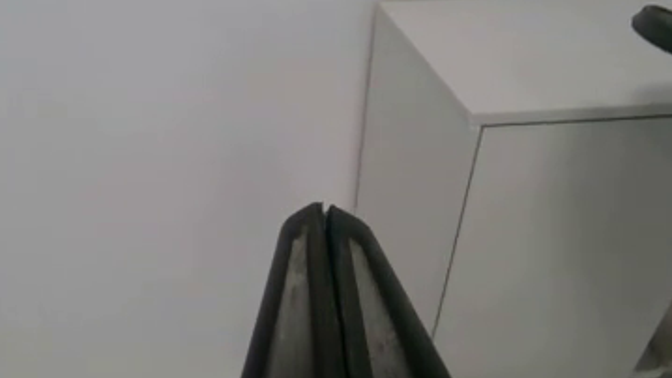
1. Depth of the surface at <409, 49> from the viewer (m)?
I'd say 0.53 metres.
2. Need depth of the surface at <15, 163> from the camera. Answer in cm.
Approximately 64 centimetres.
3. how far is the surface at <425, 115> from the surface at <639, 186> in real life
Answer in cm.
My estimate is 16 centimetres.
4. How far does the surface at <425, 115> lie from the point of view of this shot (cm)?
The surface at <425, 115> sits about 50 centimetres away.
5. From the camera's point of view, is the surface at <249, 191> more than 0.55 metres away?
yes
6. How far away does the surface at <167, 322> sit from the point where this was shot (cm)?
About 81 centimetres.
